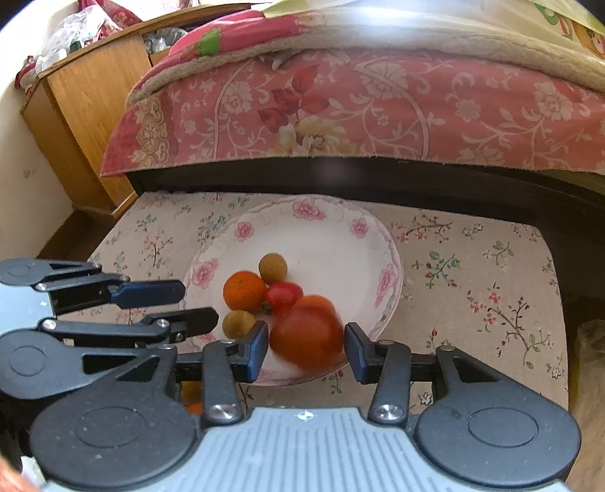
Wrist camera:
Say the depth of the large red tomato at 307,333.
13.0 cm.
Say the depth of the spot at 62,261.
14.4 cm.
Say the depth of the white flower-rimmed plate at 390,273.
19.8 cm.
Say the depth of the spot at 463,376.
7.2 cm.
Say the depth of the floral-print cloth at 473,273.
20.9 cm.
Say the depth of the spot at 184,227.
33.8 cm.
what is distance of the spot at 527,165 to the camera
19.1 cm.
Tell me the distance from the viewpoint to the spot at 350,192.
29.6 cm.
